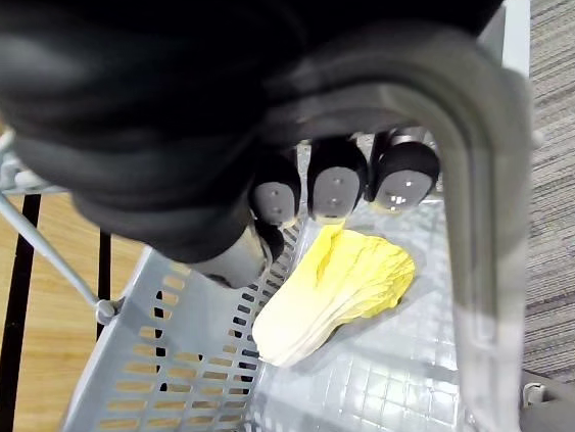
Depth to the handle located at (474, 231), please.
It's roughly 6.3 cm from the lens.
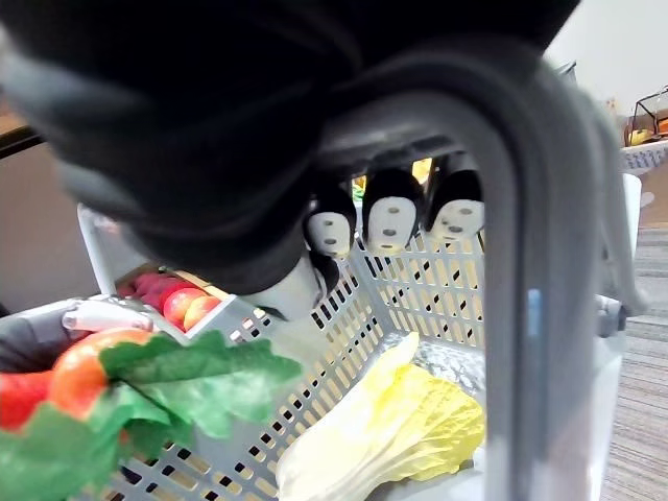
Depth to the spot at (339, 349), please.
It's roughly 35.9 cm from the lens.
